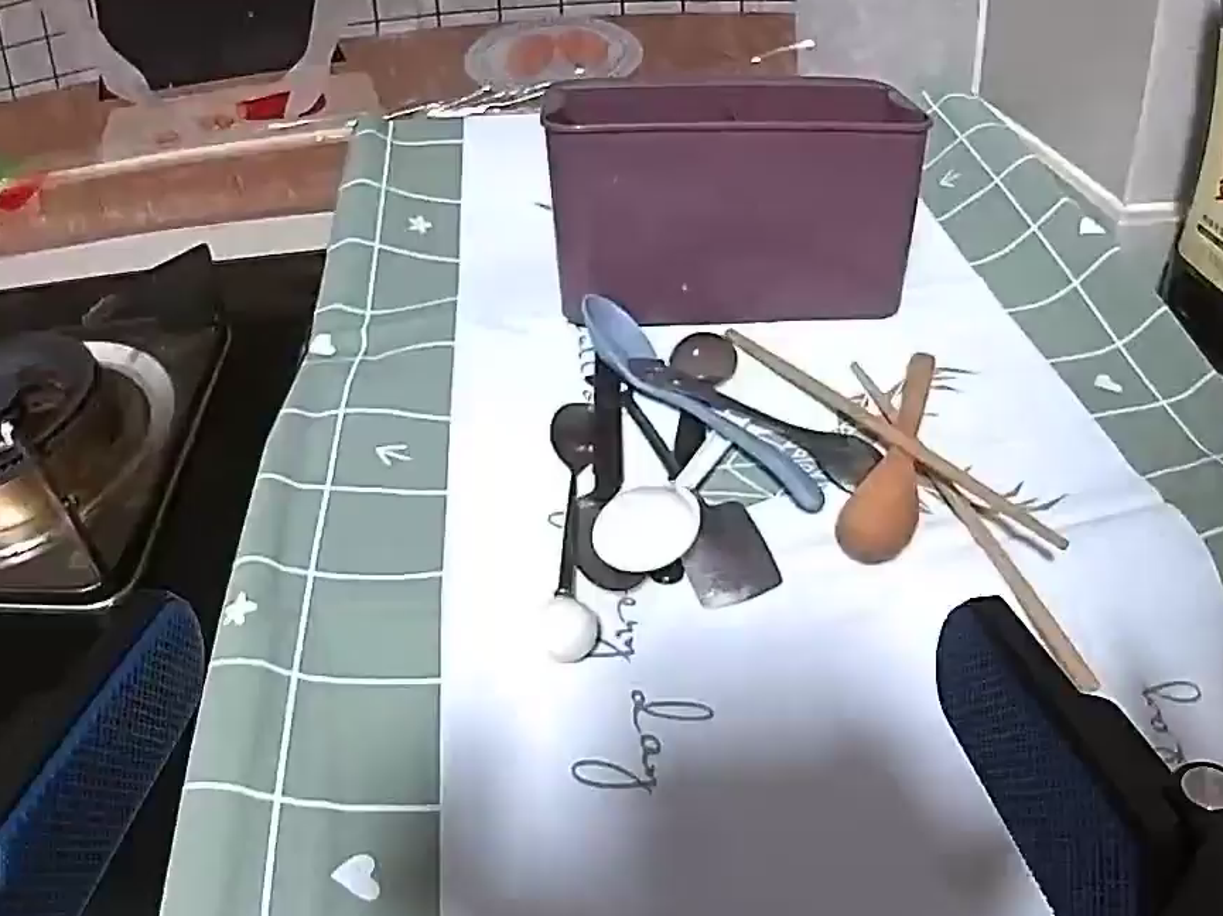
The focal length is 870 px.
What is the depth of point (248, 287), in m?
0.494
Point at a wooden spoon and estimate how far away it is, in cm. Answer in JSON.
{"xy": [881, 516], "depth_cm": 30.6}
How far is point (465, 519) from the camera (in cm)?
33.4
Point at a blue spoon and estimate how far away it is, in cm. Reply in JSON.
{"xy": [614, 337], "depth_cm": 41.3}
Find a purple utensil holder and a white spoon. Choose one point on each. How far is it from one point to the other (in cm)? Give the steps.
Purple utensil holder: at (700, 197), depth ≈ 40.4 cm
White spoon: at (652, 522), depth ≈ 29.9 cm
Difference in the image plane ≈ 13.5 cm
Depth difference = 40.4 - 29.9 = 10.5 cm
Total distance = sqrt(difference in the image plane^2 + depth difference^2) = sqrt(13.5^2 + 10.5^2) = 17.1 cm
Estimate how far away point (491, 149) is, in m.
0.555
